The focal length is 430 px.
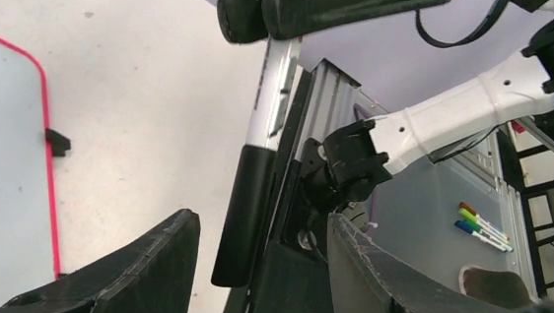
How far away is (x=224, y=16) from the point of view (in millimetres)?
121

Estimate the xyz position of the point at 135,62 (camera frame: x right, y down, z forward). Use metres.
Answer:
(-0.192, -0.127, 0.582)

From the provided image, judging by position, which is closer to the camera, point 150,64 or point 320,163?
point 150,64

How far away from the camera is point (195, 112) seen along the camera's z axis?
59.6cm

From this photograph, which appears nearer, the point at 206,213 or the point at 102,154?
the point at 102,154

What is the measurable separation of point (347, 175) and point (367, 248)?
1.367 ft

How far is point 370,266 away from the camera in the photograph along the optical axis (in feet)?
0.306

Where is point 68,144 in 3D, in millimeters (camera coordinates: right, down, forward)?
(-222, -13, 452)

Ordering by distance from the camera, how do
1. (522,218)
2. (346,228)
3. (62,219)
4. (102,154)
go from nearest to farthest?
1. (346,228)
2. (62,219)
3. (102,154)
4. (522,218)

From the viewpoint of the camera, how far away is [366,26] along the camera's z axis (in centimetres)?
75.4

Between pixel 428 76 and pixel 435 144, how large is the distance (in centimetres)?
34.9

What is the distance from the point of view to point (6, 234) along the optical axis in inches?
13.92

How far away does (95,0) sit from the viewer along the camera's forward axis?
1.954ft

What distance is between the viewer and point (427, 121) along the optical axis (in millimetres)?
492

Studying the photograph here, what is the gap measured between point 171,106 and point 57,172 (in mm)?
176

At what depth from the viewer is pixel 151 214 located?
48.6 centimetres

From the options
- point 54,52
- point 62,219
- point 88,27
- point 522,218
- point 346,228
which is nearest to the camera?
point 346,228

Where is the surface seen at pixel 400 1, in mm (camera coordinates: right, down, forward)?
(41, -51, 142)

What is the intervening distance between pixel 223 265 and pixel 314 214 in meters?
0.491

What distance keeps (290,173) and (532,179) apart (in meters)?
2.050

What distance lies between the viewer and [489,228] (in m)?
0.842

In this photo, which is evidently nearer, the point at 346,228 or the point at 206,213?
the point at 346,228

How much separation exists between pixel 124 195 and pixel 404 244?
450mm
